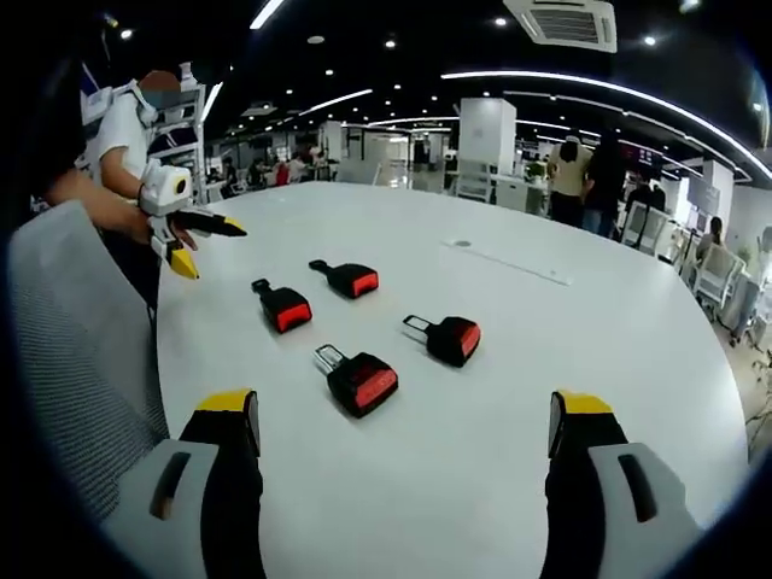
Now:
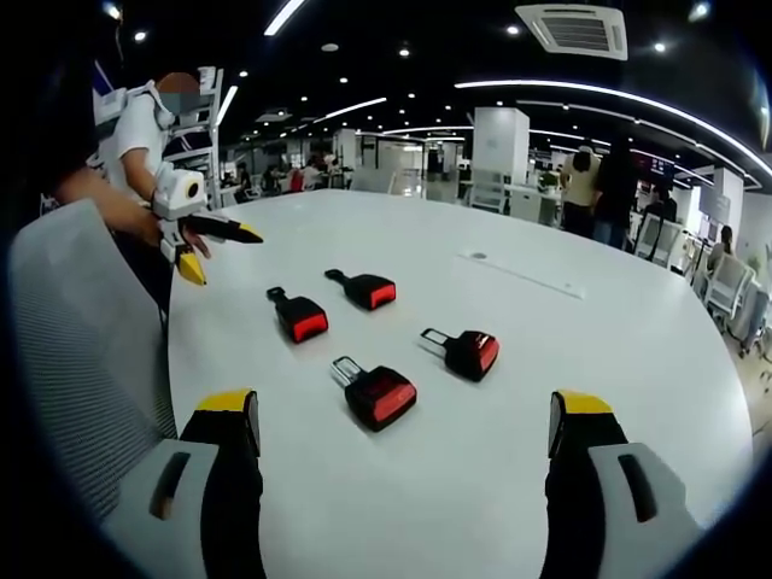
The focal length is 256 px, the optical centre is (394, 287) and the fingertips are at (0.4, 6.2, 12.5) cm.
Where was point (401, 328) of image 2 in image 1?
[383, 315]
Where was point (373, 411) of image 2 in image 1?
[355, 397]
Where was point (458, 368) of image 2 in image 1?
[441, 354]
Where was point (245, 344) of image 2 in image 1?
[231, 335]
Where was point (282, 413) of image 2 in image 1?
[268, 402]
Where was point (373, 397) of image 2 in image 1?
[355, 383]
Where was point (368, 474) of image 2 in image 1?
[352, 461]
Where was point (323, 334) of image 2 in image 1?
[307, 324]
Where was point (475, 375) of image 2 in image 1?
[458, 361]
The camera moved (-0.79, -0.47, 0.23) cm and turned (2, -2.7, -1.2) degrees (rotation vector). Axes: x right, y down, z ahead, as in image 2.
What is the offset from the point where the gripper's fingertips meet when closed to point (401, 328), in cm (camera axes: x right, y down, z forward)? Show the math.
Same point in image 1: (383, 315)
Lens distortion: small
With the camera's turn undone = (383, 315) rotated by (-2, 2.7, 1.2) degrees = (394, 324)
Disparity in x = 394 - 401 = -7 px, too small to triangulate
Depth ≈ 33.9 cm
Right of the camera = (x - centre x) * depth / focal length = (401 - 394) * 33.9 / 256 = 0.9 cm
Down from the camera = (y - centre y) * depth / focal length = (328 - 287) * 33.9 / 256 = 5.4 cm
From the fingertips = (right, down, depth) - fingertips = (0.9, 5.4, 33.9) - (0.4, 6.2, 12.5) = (0.5, -0.8, 21.4) cm
If I closed now, would that point be between the fingertips? no
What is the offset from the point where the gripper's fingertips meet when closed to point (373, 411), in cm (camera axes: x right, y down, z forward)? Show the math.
Same point in image 1: (355, 397)
Lens distortion: small
With the camera's turn undone = (355, 397) rotated by (-2, 2.7, 1.2) degrees = (364, 406)
Disparity in x = 364 - 373 = -9 px, too small to triangulate
Depth ≈ 19.1 cm
Right of the camera ≈ -1.7 cm
Down from the camera ≈ 10.1 cm
From the fingertips = (right, down, depth) - fingertips = (-1.7, 10.1, 19.1) - (0.4, 6.2, 12.5) = (-2.1, 3.9, 6.6) cm
If I closed now, would that point be between the fingertips? no
